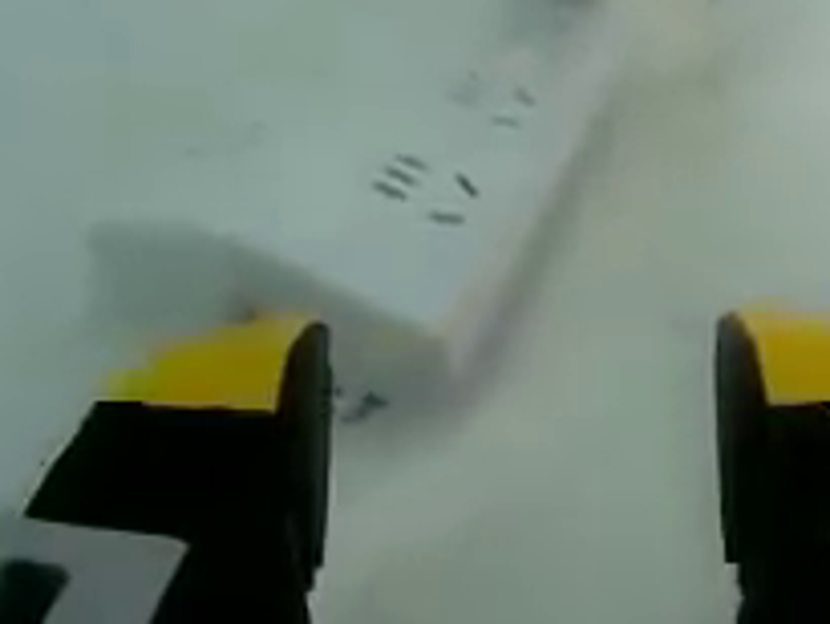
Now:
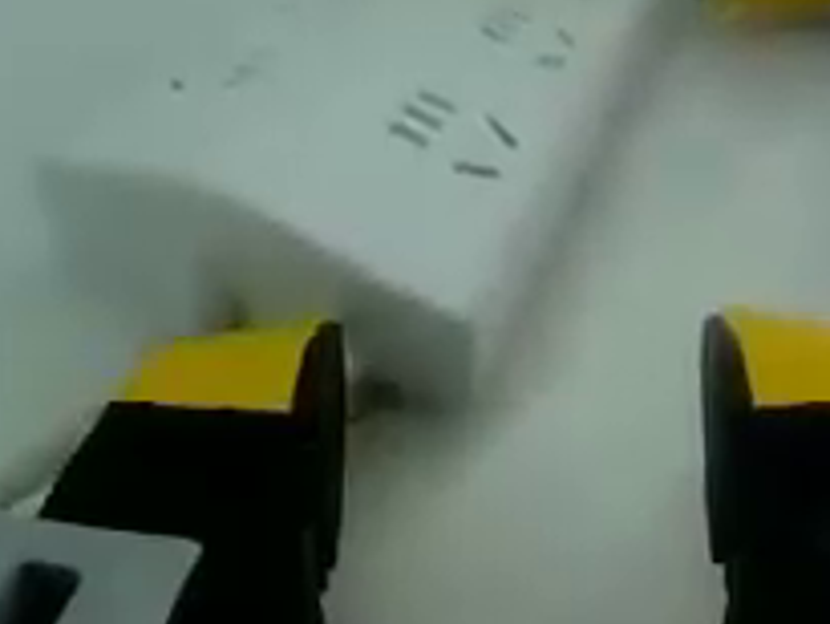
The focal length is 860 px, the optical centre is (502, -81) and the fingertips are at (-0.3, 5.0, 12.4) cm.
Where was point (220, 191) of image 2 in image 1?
[235, 244]
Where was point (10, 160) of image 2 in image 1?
[47, 226]
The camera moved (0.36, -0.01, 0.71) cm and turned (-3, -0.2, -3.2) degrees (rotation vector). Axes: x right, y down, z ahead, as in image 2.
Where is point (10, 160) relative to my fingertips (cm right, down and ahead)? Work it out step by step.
Match in image 1: (47, 226)
Lens distortion: too large to triangulate
Depth by eye ≈ 20.1 cm
Right of the camera ≈ -13.5 cm
Down from the camera ≈ 6.6 cm
From the fingertips = (right, down, depth) − fingertips = (-13.5, 6.6, 20.1) − (-0.3, 5.0, 12.4) = (-13.2, 1.6, 7.7) cm
Would the fingertips close on that exact spot? no
